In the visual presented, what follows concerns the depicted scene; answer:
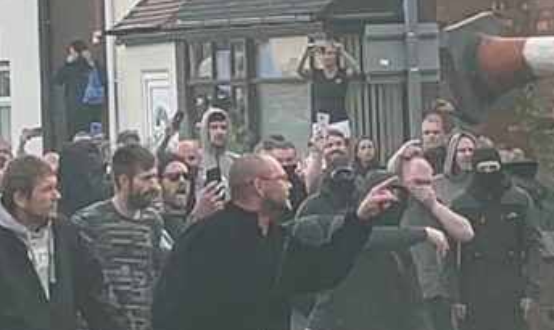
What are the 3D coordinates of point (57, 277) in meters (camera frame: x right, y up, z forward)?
(-0.98, -0.50, 11.20)

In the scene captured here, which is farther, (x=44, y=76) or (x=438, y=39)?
(x=44, y=76)

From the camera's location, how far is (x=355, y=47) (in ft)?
81.4

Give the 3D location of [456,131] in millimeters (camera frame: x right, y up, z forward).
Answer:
(1235, 233, 17307)

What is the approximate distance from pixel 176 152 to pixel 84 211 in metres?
4.36

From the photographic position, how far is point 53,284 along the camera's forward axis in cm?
1119

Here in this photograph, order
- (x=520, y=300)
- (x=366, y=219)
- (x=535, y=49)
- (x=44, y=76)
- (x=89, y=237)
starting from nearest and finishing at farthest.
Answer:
1. (x=366, y=219)
2. (x=89, y=237)
3. (x=520, y=300)
4. (x=535, y=49)
5. (x=44, y=76)

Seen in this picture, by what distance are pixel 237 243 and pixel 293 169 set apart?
19.2 ft

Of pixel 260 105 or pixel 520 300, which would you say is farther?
pixel 260 105

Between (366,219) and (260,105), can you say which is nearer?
(366,219)

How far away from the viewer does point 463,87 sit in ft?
67.2

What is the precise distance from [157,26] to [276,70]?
6.45 ft

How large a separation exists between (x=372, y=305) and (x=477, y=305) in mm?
3636

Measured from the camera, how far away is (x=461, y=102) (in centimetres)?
2042

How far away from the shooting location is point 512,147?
24.0 m

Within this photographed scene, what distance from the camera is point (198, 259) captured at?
34.0ft

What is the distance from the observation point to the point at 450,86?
885 inches

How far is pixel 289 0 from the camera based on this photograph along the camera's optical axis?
25347 millimetres

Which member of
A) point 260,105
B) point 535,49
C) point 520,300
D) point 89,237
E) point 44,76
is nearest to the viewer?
point 89,237

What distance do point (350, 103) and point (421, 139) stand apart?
23.2ft

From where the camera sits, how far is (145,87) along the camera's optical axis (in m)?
29.0

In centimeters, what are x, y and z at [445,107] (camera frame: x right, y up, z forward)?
(129, 44, 1923)

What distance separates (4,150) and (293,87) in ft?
23.5
